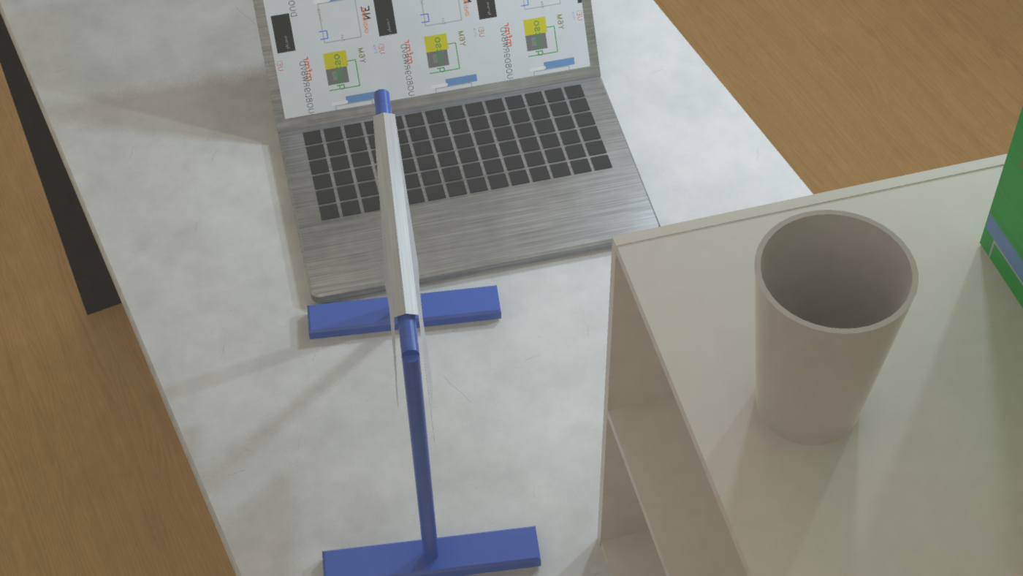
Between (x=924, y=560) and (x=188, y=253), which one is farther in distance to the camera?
(x=188, y=253)

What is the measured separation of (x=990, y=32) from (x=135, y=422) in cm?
148.2

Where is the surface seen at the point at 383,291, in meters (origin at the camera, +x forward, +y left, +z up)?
(1.372, 0.109, -0.003)

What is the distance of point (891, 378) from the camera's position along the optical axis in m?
0.89

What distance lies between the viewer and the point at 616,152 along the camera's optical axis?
1.46 meters

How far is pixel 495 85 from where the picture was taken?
1510 millimetres

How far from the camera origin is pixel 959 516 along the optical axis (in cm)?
82.9

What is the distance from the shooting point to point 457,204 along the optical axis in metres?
1.42

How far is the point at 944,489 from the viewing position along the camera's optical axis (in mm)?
840

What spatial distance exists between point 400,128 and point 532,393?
31.6cm

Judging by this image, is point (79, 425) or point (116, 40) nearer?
point (116, 40)

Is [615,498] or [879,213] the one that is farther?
[615,498]

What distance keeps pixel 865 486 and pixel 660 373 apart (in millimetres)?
241

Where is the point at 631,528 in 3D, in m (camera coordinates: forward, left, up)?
(1.204, -0.089, -0.179)

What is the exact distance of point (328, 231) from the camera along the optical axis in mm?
1404

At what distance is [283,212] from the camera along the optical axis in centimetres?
143.5

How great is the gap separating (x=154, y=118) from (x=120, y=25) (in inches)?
5.63
